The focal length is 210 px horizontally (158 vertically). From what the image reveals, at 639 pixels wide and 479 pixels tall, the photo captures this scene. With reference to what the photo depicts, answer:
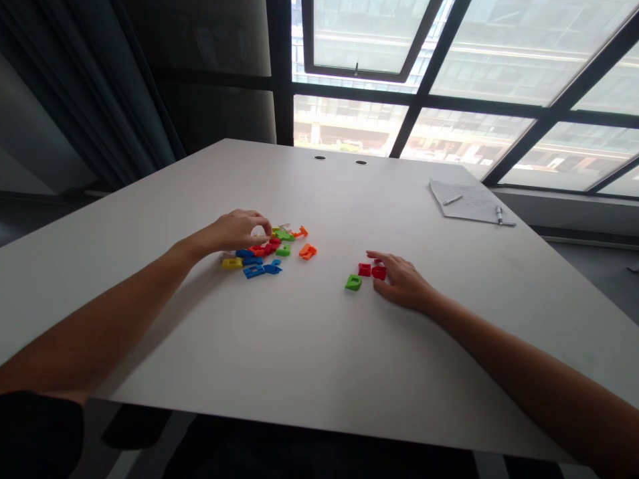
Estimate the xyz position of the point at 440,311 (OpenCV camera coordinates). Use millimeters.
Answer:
(187, 150, 323)

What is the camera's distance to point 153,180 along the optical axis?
674 millimetres

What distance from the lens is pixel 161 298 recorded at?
292 millimetres

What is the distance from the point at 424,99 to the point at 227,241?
1597 millimetres

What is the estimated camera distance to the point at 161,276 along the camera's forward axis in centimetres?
28.8

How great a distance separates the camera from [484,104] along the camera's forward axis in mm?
1223

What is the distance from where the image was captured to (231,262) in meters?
0.414

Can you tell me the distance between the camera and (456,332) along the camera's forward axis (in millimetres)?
314

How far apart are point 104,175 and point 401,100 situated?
7.513 ft

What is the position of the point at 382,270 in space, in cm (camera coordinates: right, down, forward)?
(13.3, 8.6, 43.8)

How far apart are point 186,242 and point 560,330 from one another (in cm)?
67.9

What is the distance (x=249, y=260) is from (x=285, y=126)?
1.501 m

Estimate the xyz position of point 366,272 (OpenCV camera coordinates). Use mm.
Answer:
(95, 91, 425)

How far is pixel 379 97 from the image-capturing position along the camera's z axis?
1173mm

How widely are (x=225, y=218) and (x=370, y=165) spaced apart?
879 millimetres

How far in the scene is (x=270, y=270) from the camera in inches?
16.13

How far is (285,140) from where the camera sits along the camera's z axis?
1.514m
